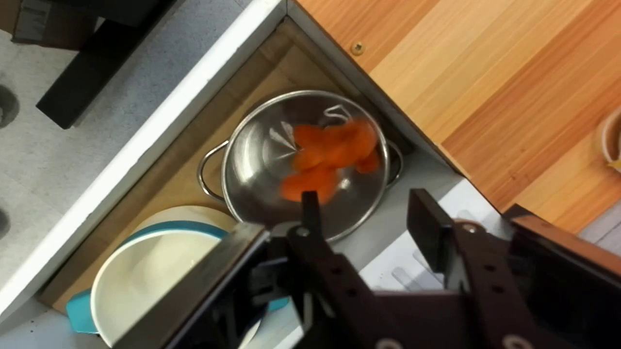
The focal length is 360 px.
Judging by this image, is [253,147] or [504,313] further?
[253,147]

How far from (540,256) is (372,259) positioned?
5.16 inches

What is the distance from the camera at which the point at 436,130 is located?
21.0 cm

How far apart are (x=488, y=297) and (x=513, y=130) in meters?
0.159

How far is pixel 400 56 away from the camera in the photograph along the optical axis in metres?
0.199

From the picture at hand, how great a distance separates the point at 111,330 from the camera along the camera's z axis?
0.274 m

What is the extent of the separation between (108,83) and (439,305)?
833 mm

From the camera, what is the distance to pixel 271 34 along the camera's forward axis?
0.265 metres

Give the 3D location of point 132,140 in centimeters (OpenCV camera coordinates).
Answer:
(-11.0, -2.1, 22.2)

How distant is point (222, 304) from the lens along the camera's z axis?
0.095m

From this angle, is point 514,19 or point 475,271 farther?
point 514,19

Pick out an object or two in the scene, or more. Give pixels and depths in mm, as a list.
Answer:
- orange plushy (335,150): 269 mm
- steel pot (252,180): 278 mm

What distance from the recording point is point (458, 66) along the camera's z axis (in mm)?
200

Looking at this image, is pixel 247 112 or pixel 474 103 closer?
pixel 474 103

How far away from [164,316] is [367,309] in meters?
0.047

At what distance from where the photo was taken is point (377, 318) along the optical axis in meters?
0.076

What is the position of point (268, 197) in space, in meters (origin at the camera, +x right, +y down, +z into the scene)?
(-0.033, 0.017, 0.283)

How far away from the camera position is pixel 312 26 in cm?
21.2
